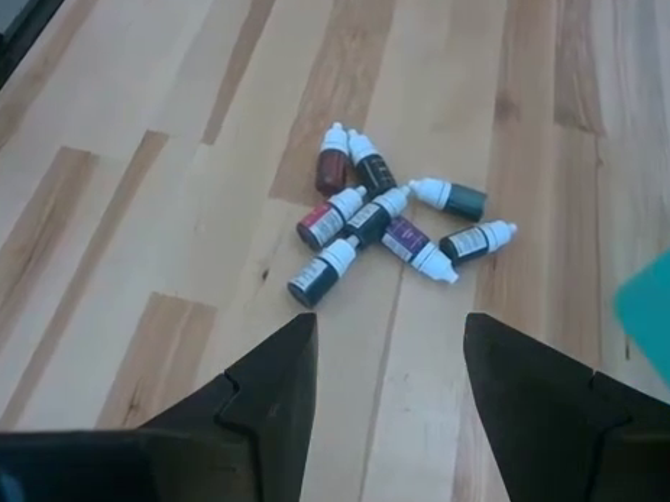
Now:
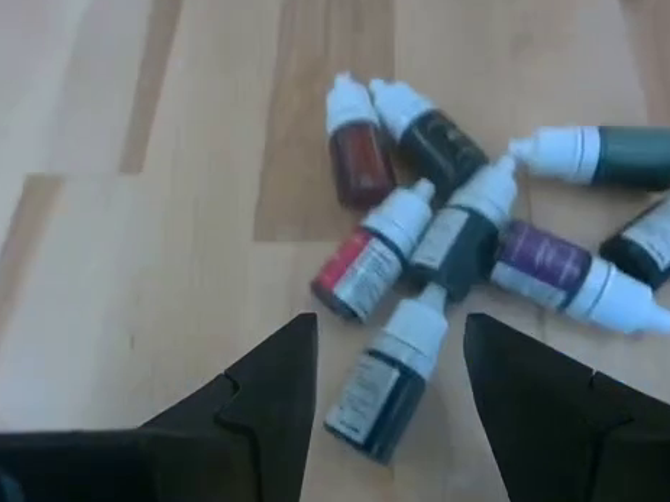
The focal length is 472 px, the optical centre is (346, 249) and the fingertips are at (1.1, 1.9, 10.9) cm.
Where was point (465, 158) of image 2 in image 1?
[385, 181]
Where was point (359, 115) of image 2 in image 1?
[338, 146]
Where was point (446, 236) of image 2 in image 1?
[366, 215]
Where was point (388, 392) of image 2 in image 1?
[321, 271]
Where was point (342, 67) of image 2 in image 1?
[337, 116]
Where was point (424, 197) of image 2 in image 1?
[360, 195]
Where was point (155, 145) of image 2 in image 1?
[223, 131]
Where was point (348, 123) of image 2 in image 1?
[330, 149]
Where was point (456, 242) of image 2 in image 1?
[370, 218]
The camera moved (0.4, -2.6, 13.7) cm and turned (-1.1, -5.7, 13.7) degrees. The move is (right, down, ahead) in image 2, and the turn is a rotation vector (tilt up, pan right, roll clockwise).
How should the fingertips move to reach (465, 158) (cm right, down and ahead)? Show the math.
In image 1: (385, 181)
Lens distortion: small
With the camera's turn undone = (385, 181) rotated by (1.1, 5.7, -13.7) degrees = (414, 158)
Parallax in x = 414 - 465 = -51 px
Pixels from centre = 414 - 346 = 68 px
Depth = (focal length × move right - pixels from centre × move ahead) / parallax = (472 × 0.4 - 68 × 13.7) / (-51) = (188.8 - 931.6) / (-51) = -742.8 / (-51) = 14.6 cm
Right of the camera = (x - centre x) × depth / focal length = (465 - 346) × 14.6 / 472 = 3.7 cm
Down from the camera = (y - centre y) × depth / focal length = (158 - 249) × 14.6 / 472 = -2.8 cm
Offset = (right, down, depth) - fingertips = (3.7, -2.8, 14.6) - (1.1, 1.9, 10.9) = (2.6, -4.7, 3.7) cm
Is that point where the fingertips would close? no
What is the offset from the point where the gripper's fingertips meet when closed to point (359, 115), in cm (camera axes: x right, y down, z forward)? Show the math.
In image 1: (338, 146)
Lens distortion: small, but the shift is too small to rely on once the turn is undone
Depth by eye ≈ 15.0 cm
Right of the camera = (x - centre x) × depth / focal length = (359 - 346) × 15.0 / 472 = 0.4 cm
Down from the camera = (y - centre y) × depth / focal length = (115 - 249) × 15.0 / 472 = -4.3 cm
Offset = (right, down, depth) - fingertips = (0.4, -4.3, 15.0) - (1.1, 1.9, 10.9) = (-0.7, -6.2, 4.1) cm
Is that point where the fingertips would close? no
